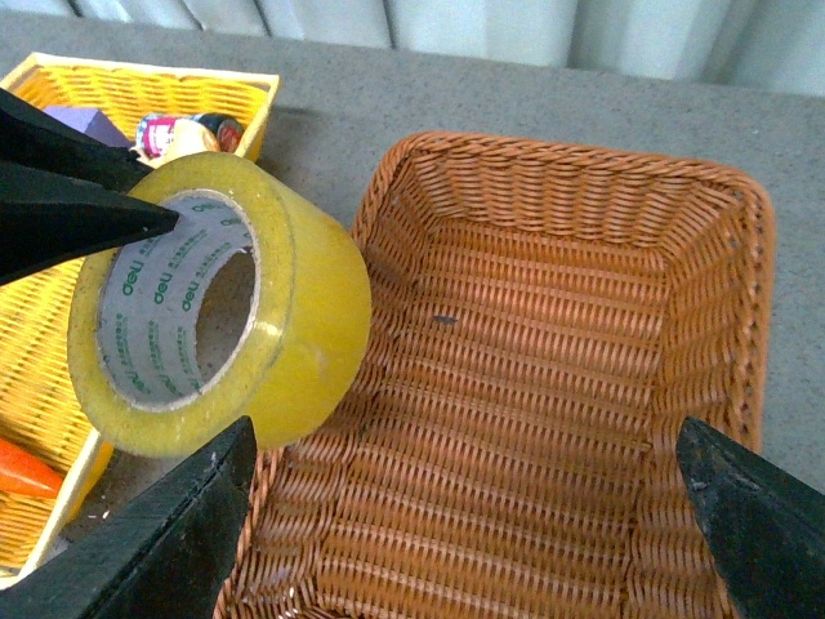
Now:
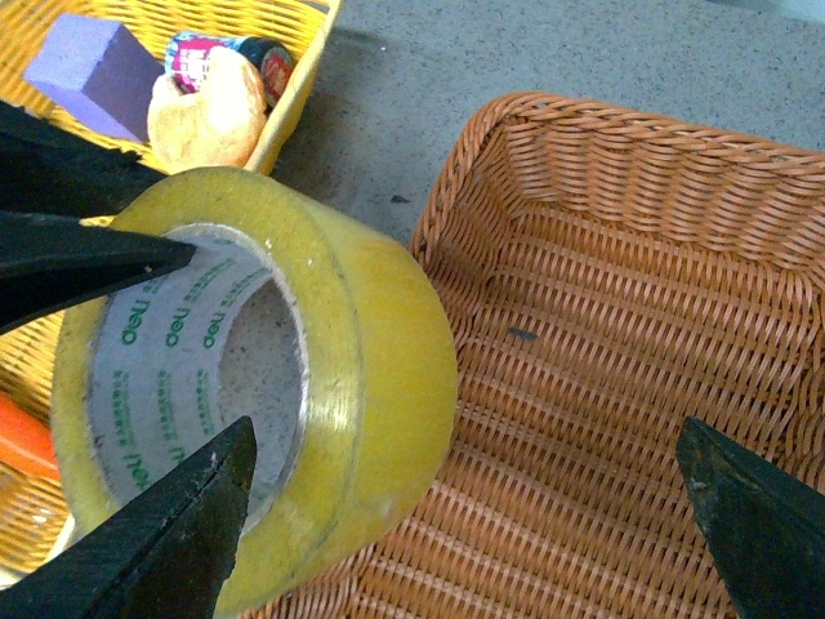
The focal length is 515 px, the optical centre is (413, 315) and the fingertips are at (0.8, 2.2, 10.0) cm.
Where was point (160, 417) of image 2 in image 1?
[150, 353]
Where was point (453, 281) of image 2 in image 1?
[383, 280]
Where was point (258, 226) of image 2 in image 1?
[224, 183]
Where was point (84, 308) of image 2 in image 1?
[94, 267]
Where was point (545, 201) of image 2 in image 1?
[454, 217]
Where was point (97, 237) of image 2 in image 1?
[114, 197]
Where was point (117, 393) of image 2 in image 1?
[119, 330]
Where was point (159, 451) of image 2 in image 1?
[151, 375]
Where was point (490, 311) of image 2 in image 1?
[417, 305]
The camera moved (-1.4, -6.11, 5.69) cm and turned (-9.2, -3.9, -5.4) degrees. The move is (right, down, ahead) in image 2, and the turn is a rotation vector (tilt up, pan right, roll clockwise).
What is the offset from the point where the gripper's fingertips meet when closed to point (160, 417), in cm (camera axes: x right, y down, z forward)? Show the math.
In image 1: (150, 353)
Lens distortion: small
With the camera's turn undone = (150, 353) rotated by (9.2, 3.9, 5.4) degrees = (193, 248)
Disparity in y = 248 − 417 = -169 px
Pixels from centre = 248 − 315 = -67 px
Depth = (focal length × move down − pixels from centre × move ahead) / disparity = (515 × (-6.11) − (-67) × 5.69) / (-169) = (-3146.65 − (-381.23)) / (-169) = -2765.42 / (-169) = 16.4 cm
Right of the camera = (x − centre x) × depth / focal length = (160 − 413) × 16.4 / 515 = -8.1 cm
Down from the camera = (y − centre y) × depth / focal length = (417 − 315) × 16.4 / 515 = 3.2 cm
From the fingertips = (right, down, depth) − fingertips = (-8.1, 3.2, 16.4) − (0.8, 2.2, 10.0) = (-8.9, 1.0, 6.4) cm
If I closed now, would that point be between the fingertips? no
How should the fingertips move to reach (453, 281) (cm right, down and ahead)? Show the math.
In image 1: (383, 280)
Lens distortion: small
With the camera's turn undone = (383, 280) rotated by (9.2, 3.9, 5.4) degrees = (425, 194)
Disparity in y = 194 − 281 = -87 px
Pixels from centre = 194 − 315 = -121 px
Depth = (focal length × move down − pixels from centre × move ahead) / disparity = (515 × (-6.11) − (-121) × 5.69) / (-87) = (-3146.65 − (-688.49)) / (-87) = -2458.16 / (-87) = 28.3 cm
Right of the camera = (x − centre x) × depth / focal length = (453 − 413) × 28.3 / 515 = 2.2 cm
Down from the camera = (y − centre y) × depth / focal length = (281 − 315) × 28.3 / 515 = -1.9 cm
From the fingertips = (right, down, depth) − fingertips = (2.2, -1.9, 28.3) − (0.8, 2.2, 10.0) = (1.4, -4.1, 18.3) cm
If I closed now, would that point be between the fingertips? no
